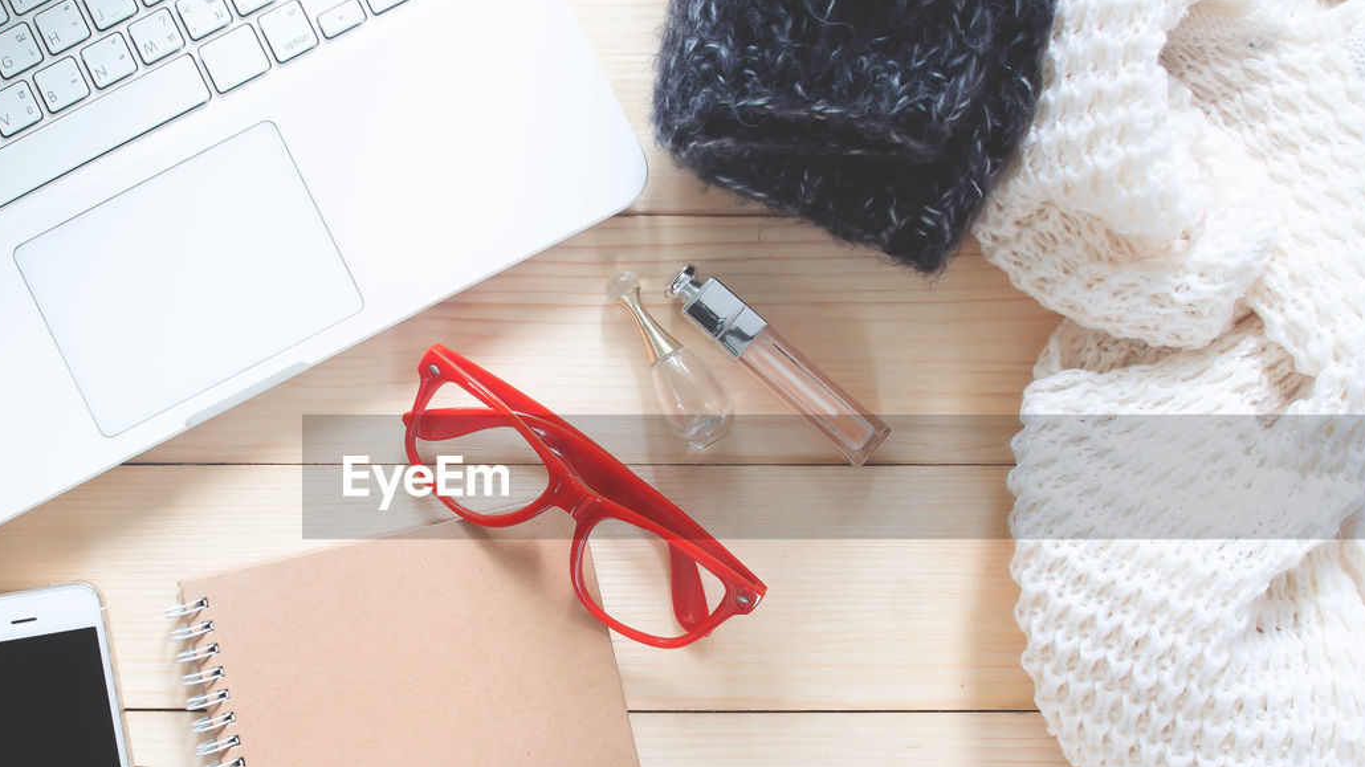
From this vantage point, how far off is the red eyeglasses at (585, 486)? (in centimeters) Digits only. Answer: 48.5
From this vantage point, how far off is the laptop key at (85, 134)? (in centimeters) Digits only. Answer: 46.2
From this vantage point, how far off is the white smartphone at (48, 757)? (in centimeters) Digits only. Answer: 49.8
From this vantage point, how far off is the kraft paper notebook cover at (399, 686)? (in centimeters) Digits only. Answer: 50.1
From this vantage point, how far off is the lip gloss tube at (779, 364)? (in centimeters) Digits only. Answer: 49.3
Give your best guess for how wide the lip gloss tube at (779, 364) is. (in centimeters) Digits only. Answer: 1.8
